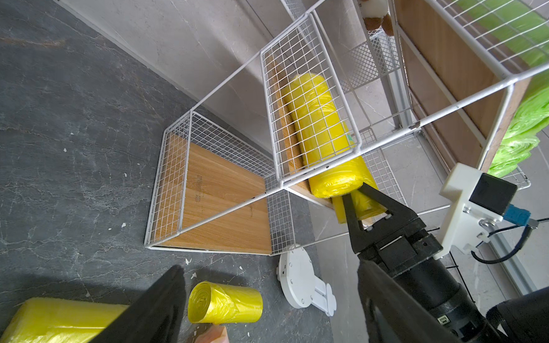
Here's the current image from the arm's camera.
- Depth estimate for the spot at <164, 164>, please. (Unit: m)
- approximately 0.359 m
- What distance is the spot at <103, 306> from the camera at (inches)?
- approximately 8.7 in
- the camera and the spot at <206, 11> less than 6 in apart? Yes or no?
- no
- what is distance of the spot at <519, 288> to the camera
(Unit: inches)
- approximately 19.1 in
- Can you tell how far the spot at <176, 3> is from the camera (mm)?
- approximately 355 mm
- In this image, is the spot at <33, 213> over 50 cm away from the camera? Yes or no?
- no
